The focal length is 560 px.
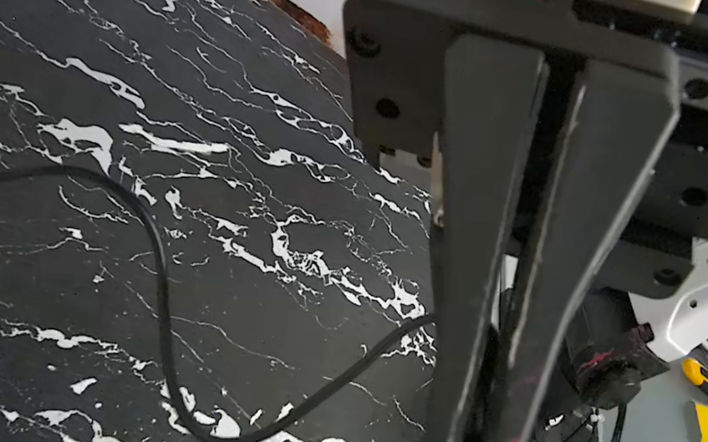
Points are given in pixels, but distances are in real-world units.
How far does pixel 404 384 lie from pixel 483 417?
13.79 inches

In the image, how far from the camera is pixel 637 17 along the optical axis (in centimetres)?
10.1

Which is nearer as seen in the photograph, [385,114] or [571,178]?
[571,178]

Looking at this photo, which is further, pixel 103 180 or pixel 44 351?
pixel 103 180

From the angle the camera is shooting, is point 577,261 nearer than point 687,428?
Yes

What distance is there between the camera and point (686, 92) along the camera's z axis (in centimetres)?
10.5

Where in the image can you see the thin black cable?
(165,298)

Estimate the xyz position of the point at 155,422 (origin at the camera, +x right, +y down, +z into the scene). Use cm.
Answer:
(-10.3, 10.3, 33.7)

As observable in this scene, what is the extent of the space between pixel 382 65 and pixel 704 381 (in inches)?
28.83

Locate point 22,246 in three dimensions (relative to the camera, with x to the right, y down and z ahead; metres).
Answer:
(-0.173, 0.014, 0.353)

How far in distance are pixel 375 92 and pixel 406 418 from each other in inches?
13.59

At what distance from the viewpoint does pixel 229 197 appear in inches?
17.35

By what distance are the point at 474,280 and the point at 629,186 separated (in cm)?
3.1

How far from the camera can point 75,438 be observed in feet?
1.037

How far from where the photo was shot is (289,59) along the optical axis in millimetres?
562

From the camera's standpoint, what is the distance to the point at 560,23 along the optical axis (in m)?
0.099

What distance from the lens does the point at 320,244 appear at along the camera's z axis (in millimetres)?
463

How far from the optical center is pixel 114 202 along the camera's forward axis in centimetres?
39.3
